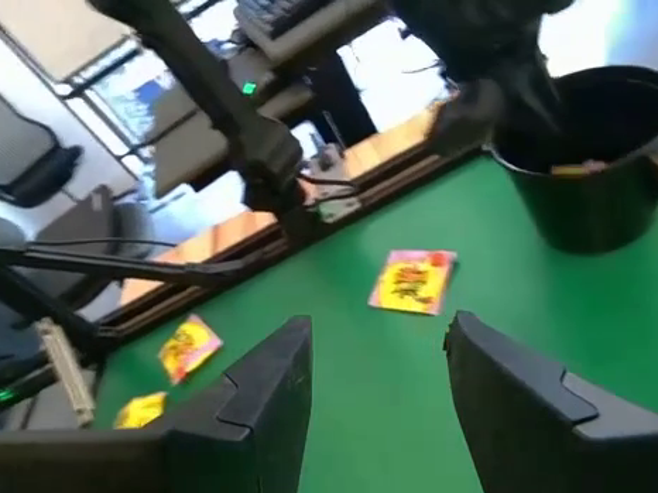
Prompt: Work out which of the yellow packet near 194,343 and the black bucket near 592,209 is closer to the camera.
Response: the black bucket

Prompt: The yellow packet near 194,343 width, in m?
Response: 0.074 metres

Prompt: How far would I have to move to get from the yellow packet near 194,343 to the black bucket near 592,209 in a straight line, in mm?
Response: 477 millimetres

